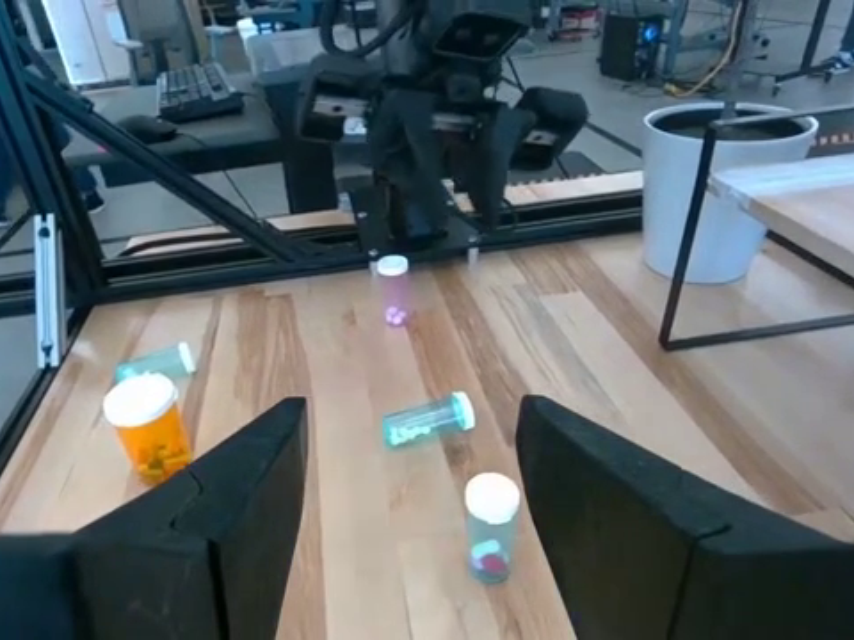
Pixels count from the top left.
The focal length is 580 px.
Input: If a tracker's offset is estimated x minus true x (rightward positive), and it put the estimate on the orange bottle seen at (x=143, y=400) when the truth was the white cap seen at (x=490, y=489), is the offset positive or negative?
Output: negative
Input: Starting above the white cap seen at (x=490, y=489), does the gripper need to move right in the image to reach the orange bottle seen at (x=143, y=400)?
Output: no
